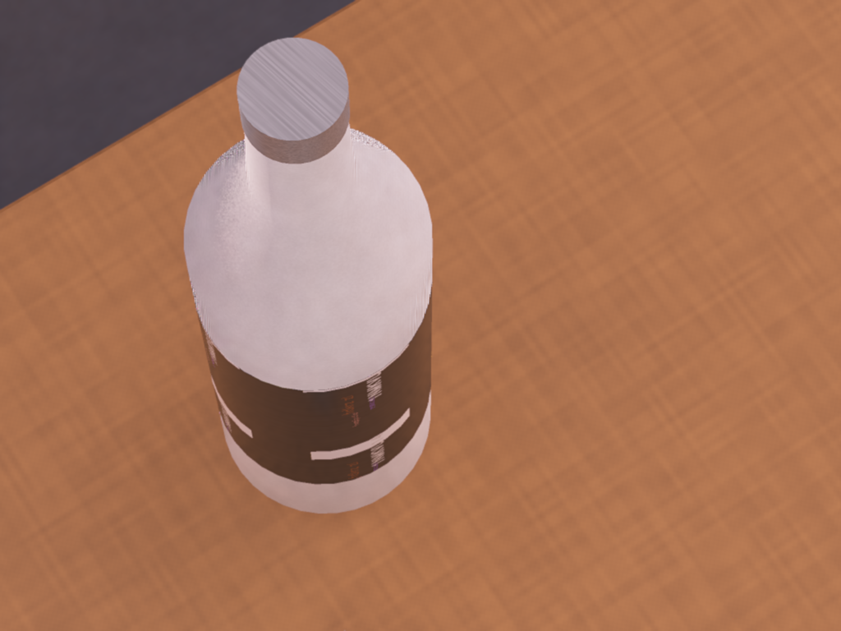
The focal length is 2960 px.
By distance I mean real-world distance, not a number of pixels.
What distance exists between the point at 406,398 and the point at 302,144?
0.669 ft

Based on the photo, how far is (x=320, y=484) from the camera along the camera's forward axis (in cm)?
103.0

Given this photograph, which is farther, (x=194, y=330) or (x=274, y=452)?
(x=194, y=330)

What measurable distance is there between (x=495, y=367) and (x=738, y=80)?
0.483 ft

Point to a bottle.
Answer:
(313, 290)

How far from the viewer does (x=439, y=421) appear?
107.8 cm

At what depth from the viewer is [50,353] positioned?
108.6 centimetres

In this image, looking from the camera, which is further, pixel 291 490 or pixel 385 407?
pixel 291 490

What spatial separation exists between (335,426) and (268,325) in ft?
0.293

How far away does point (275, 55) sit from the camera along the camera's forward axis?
2.615ft

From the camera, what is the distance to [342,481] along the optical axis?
1028 mm

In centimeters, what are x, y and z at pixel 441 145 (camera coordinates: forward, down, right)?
(111.3, -6.4, 0.8)

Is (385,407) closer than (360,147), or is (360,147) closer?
(360,147)

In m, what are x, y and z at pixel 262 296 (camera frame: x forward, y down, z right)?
(0.875, -0.006, -0.047)

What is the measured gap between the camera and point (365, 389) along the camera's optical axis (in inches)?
36.88

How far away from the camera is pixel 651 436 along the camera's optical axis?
3.531ft

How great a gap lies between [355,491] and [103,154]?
0.556ft

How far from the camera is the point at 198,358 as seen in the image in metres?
1.086
